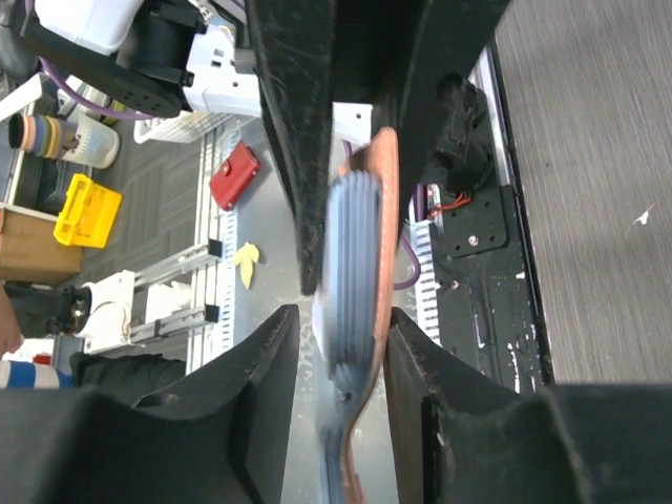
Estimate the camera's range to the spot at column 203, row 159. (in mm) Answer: 915 millimetres
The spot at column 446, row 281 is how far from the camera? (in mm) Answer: 506 millimetres
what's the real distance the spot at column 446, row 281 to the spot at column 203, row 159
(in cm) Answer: 60.5 centimetres
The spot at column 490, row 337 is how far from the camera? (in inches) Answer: 18.1 inches
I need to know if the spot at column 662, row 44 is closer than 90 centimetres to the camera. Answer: yes
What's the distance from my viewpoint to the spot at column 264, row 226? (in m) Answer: 0.742 metres
